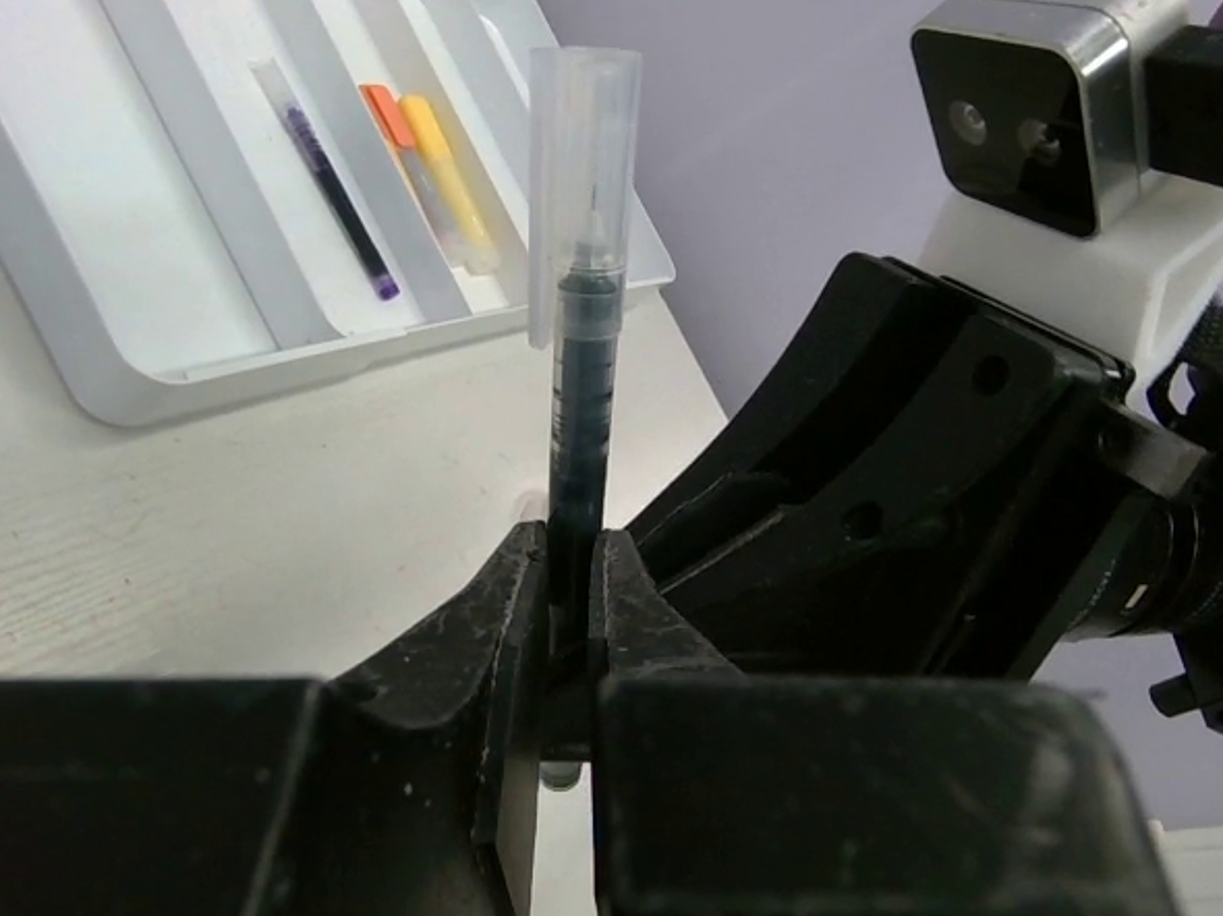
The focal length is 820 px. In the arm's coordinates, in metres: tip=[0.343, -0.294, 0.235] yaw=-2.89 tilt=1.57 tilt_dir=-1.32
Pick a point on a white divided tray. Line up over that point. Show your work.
White divided tray: pixel (179, 260)
Where the gripper would land: (95, 784)
Error right in the image ≈ -0.052 m (as if seen from straight overhead; perspective puts the point's pixel right of the landing spot)
Error up in the image ≈ 0.207 m
Image right, in the arm's axes = (cos(yaw), sin(yaw)) = (cos(-2.89), sin(-2.89)) = (-0.969, -0.249)
Image up, in the arm's axes = (-sin(yaw), cos(yaw)) = (0.249, -0.969)
Move = error right * image right + error up * image up = -0.052 * (-0.969, -0.249) + 0.207 * (0.249, -0.969) = (0.102, -0.188) m
Goal = tip + move = (0.343, -0.294) + (0.102, -0.188) = (0.445, -0.482) m
Length of the move = sqrt(0.102^2 + (-0.188)^2) = 0.214 m
Lined up already (within 0.02 m)? 0.214 >= 0.02, so no
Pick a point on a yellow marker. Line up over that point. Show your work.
Yellow marker: pixel (434, 148)
Where the gripper would land: (95, 784)
Error right in the image ≈ 0.037 m
Error up in the image ≈ 0.381 m
Image right, in the arm's axes = (cos(yaw), sin(yaw)) = (cos(-2.89), sin(-2.89)) = (-0.969, -0.249)
Image up, in the arm's axes = (-sin(yaw), cos(yaw)) = (0.249, -0.969)
Move = error right * image right + error up * image up = 0.037 * (-0.969, -0.249) + 0.381 * (0.249, -0.969) = (0.059, -0.378) m
Goal = tip + move = (0.343, -0.294) + (0.059, -0.378) = (0.402, -0.672) m
Length of the move = sqrt(0.059^2 + (-0.378)^2) = 0.383 m
Lined up already (within 0.02 m)? 0.383 >= 0.02, so no
